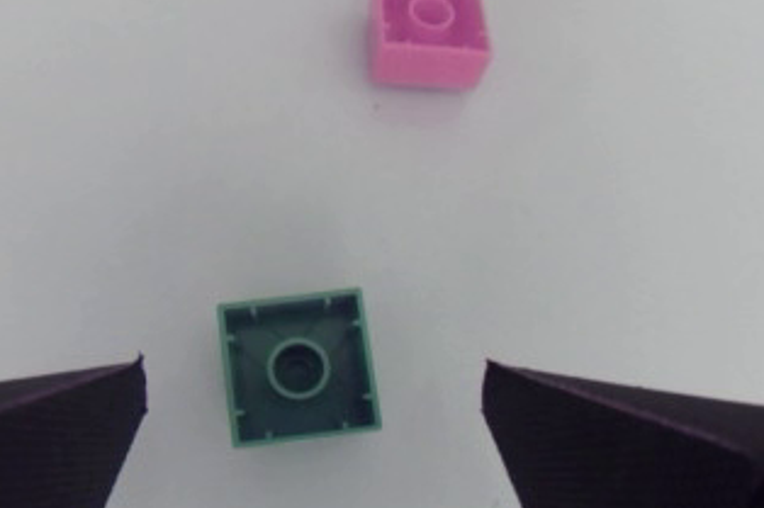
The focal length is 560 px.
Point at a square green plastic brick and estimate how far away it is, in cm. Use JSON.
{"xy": [298, 336], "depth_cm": 12.4}
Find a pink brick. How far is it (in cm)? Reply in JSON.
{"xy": [427, 3], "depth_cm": 14.8}
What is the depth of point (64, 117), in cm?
15.3
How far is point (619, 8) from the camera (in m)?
0.178
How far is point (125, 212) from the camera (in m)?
0.145
